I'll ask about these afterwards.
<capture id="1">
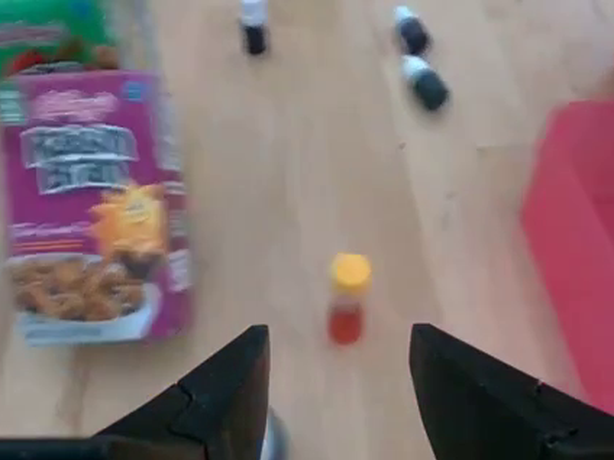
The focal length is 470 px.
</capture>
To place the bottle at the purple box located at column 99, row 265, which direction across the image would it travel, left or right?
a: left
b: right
a: left
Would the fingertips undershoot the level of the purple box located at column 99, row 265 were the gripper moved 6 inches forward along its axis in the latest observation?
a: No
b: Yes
a: No
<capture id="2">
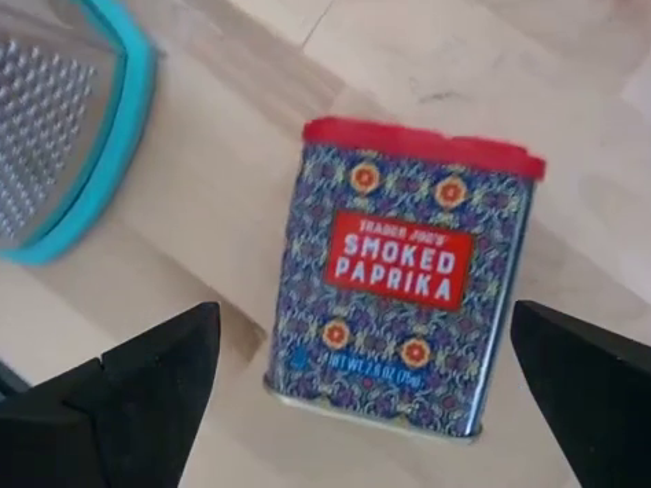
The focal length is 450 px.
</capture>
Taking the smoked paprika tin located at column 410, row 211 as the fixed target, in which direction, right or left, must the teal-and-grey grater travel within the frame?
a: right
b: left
a: right
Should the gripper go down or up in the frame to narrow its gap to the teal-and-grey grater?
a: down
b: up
b: up
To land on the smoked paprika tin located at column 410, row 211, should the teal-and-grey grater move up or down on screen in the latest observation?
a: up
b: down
b: down
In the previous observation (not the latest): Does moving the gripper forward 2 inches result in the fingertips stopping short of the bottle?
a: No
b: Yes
b: Yes
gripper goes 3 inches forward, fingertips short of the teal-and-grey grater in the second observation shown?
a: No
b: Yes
a: No
